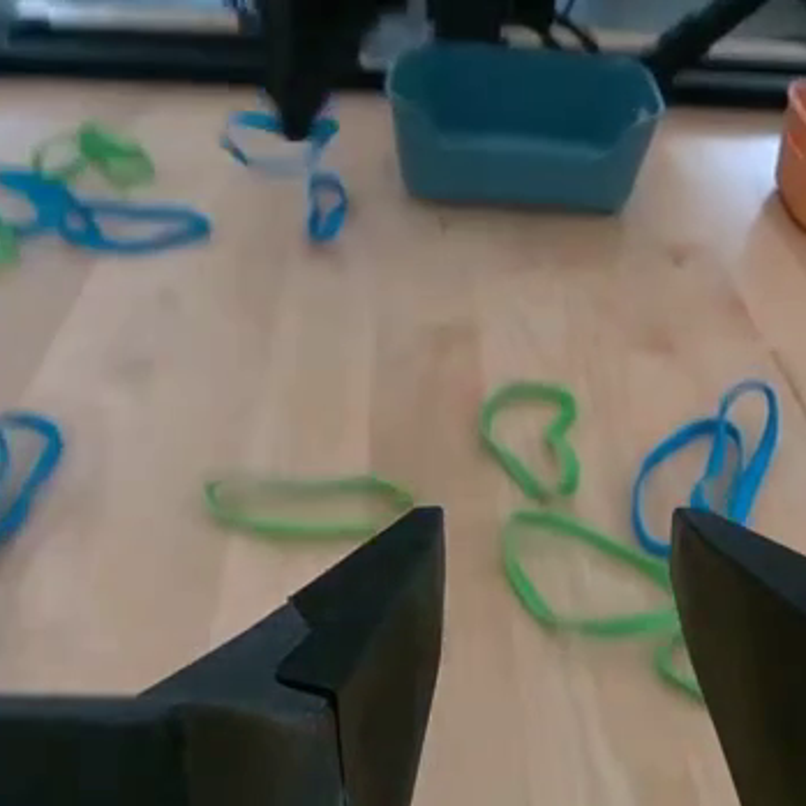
### Camera-to-glossy teal basket at (525, 123) range?
48.6 centimeters

### Would you mind estimating how wide the glossy teal basket at (525, 123) is?
14.2 centimeters

